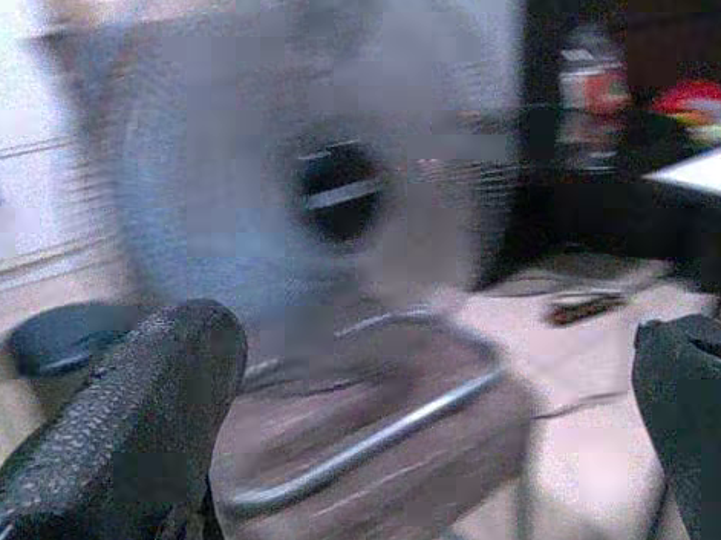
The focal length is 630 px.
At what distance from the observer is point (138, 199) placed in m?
0.486

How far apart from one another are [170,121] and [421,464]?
420mm

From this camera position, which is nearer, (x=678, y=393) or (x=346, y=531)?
(x=678, y=393)

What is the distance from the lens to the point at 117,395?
68 mm

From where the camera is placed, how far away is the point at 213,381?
88 mm

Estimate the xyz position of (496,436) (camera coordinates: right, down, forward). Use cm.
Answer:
(15.3, 18.8, 69.3)

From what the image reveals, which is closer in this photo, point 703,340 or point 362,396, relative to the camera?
point 703,340

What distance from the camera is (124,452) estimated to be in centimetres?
6.5

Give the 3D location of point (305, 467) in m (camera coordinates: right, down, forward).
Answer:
(-0.055, 0.200, 0.631)

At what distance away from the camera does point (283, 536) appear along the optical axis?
58.7 cm

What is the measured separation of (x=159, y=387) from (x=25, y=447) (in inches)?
0.56

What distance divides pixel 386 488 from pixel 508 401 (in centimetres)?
17.7

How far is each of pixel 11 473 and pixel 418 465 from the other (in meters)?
0.634

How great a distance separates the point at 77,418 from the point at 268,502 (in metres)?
0.569

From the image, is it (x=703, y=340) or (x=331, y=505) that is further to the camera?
(x=331, y=505)

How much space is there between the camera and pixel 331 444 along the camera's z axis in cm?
66.4

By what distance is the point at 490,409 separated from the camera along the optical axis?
713 mm

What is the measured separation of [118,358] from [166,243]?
0.442 m

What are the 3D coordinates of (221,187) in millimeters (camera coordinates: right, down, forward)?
(-112, -66, 510)

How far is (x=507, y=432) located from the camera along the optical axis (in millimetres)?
699

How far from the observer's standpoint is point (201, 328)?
8.4 centimetres
